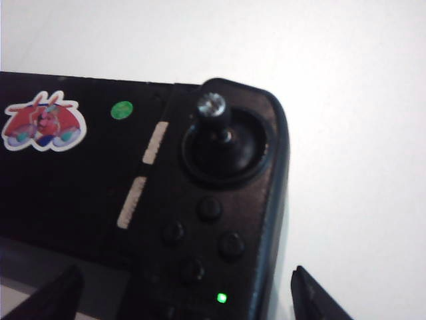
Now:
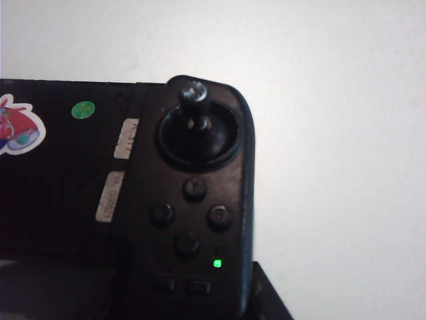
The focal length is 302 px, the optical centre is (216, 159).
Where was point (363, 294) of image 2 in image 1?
out of view
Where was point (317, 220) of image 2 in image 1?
[404, 251]
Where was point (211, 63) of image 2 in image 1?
[283, 42]
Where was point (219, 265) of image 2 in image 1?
moved
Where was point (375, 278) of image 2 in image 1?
out of view
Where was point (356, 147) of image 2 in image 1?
out of view
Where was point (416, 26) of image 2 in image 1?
out of view
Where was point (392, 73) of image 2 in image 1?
out of view
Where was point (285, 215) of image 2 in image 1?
[360, 239]
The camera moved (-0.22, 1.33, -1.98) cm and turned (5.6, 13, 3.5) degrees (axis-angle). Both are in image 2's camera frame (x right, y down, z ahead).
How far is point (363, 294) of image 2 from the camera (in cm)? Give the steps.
Match in image 1: out of view, so can't triangulate
Depth: about 12.5 cm
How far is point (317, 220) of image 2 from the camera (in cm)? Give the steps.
Match in image 1: (404, 251)
Lens distortion: small
Corrected for the turn = (404, 251) rotated by (-5.6, -13, -3.5) degrees = (329, 264)
Disparity in y = 264 - 220 = 44 px
Pixels from centre = 264 - 159 = 105 px
Depth = (focal length * move down - pixels from centre * move ahead) / disparity = (302 * 1.33 - 105 * (-1.98)) / 44 = (401.66 - (-207.9)) / 44 = 609.56 / 44 = 13.9 cm
